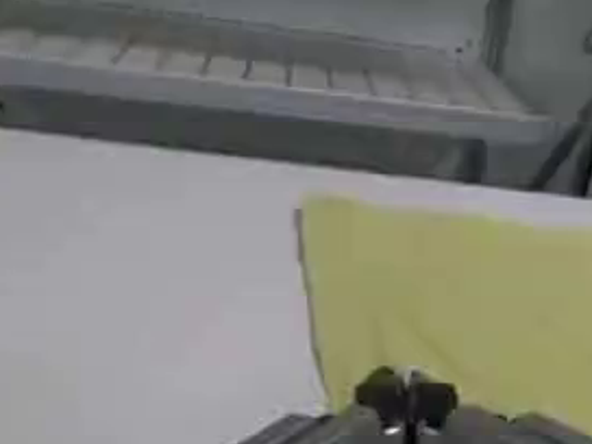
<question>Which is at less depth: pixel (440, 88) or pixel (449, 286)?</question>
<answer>pixel (449, 286)</answer>
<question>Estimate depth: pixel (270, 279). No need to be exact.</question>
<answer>about 36 centimeters</answer>
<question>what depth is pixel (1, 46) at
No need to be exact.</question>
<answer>about 96 centimeters</answer>
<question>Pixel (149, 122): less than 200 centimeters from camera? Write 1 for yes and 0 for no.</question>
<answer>1</answer>
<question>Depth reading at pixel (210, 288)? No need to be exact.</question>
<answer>about 35 centimeters</answer>
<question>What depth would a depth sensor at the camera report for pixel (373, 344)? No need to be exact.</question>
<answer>about 31 centimeters</answer>
